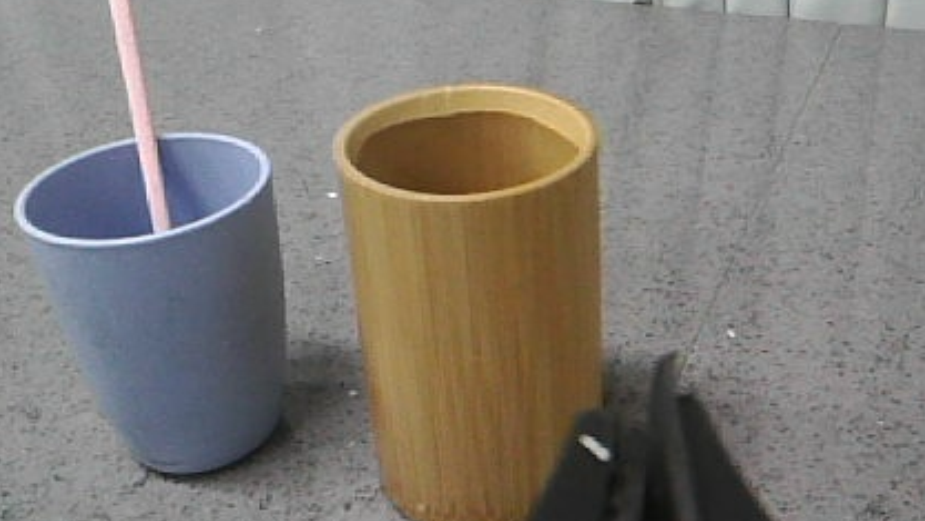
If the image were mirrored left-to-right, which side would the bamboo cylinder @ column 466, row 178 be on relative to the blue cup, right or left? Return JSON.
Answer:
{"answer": "left"}
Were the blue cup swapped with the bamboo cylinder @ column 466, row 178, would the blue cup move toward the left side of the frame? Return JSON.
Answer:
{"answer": "no"}
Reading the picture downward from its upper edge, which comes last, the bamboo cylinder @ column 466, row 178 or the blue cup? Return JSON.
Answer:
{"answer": "the blue cup"}
